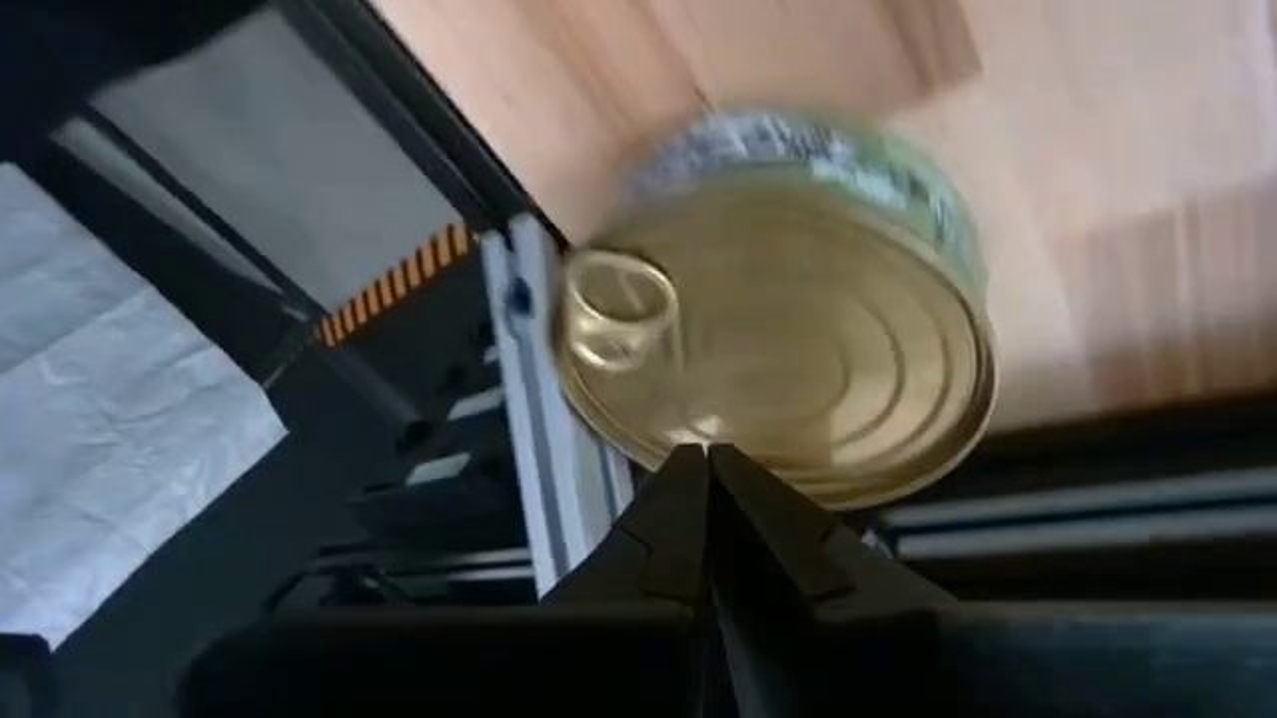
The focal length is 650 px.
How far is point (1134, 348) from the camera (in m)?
0.137
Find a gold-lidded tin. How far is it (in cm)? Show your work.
Pixel: (773, 302)
Edges: (570, 257), (993, 351)
Size in pixels = √((993 - 570)² + (351 - 257)²) = 433 px
Actual size ≈ 7.7 cm
Depth = focal length × actual size / size in pixels = 650 × 7.7 / 433 = 11.6 cm
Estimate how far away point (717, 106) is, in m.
0.125
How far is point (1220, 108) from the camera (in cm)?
10.3
